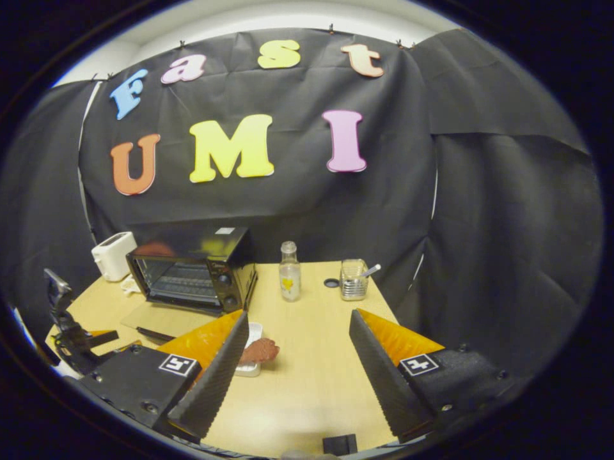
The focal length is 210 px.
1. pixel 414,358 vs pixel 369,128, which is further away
Pixel 369,128.
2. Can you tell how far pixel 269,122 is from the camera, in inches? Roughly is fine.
28 inches.
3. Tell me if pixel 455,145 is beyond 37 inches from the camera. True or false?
False.
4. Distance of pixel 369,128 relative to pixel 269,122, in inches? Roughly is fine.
16 inches.
